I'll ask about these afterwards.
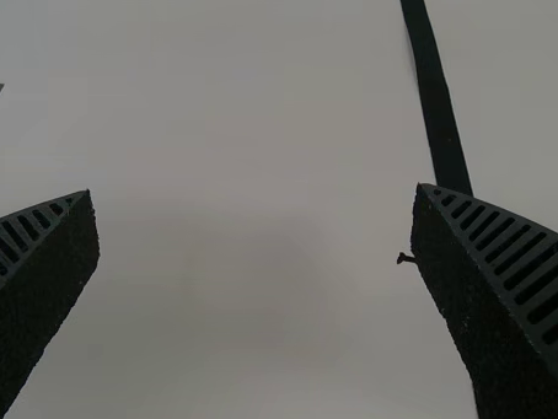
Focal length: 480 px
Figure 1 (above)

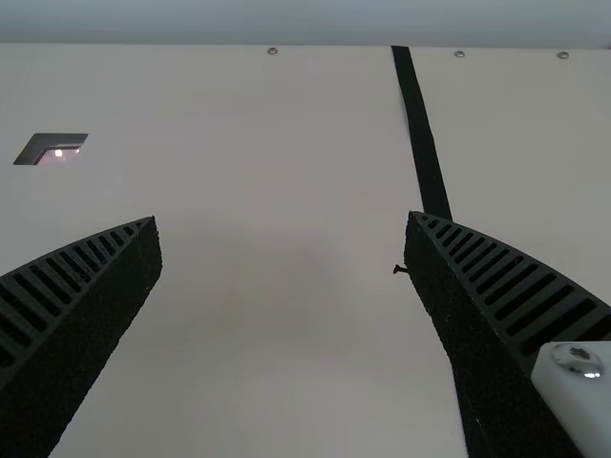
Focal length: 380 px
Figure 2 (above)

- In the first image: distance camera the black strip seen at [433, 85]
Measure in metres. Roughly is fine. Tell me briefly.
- It's about 0.40 m away.
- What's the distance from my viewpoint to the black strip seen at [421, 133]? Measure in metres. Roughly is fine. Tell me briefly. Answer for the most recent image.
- The camera is 0.41 m from the black strip seen at [421, 133].
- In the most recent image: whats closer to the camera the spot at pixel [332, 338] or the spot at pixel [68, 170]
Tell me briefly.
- The nearer one is the spot at pixel [332, 338].
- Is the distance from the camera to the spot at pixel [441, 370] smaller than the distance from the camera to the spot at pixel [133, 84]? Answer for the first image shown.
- Yes.
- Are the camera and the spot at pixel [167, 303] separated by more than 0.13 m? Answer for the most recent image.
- Yes.
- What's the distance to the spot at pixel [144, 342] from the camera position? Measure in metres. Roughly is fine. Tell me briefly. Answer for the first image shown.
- I'd say 0.28 m.
